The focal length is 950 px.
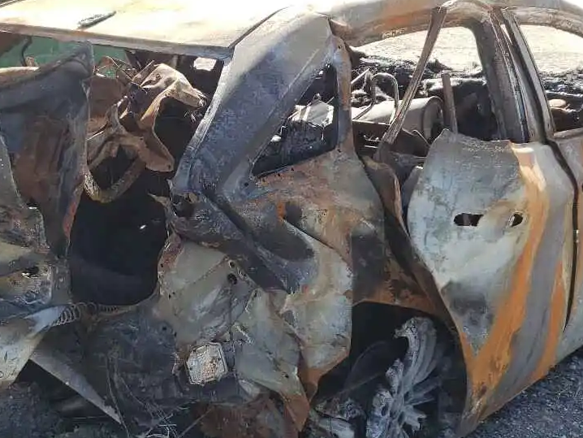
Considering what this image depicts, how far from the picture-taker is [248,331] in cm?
275

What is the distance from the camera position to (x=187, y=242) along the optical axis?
8.77 ft

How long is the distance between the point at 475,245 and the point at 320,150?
582 millimetres

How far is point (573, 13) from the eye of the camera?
4.06m

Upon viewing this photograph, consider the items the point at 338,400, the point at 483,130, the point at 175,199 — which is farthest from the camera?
the point at 483,130

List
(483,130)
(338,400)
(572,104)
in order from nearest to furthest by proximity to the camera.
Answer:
1. (338,400)
2. (483,130)
3. (572,104)

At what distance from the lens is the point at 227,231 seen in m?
2.57

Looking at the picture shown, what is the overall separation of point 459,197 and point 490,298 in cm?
36

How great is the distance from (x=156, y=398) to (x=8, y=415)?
3.18 feet

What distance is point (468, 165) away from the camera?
3.08 m

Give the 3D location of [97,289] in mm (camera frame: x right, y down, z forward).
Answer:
(-631, 230, 3049)

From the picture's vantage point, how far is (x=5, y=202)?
247 cm

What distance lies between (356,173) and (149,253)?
2.67 feet

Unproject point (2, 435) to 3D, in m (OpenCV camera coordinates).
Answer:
(-1.06, 0.80, 3.40)

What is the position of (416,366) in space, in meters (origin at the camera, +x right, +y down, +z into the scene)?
(0.41, 0.49, 3.18)

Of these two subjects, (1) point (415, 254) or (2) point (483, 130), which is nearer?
(1) point (415, 254)

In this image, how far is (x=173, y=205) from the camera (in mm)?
2571

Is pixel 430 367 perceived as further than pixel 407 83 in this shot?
No

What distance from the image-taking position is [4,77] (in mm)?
2599

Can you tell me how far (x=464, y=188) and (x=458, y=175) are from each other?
0.14ft

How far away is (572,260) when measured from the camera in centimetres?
353

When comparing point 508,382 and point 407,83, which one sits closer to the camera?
point 508,382

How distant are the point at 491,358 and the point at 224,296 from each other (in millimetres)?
1013
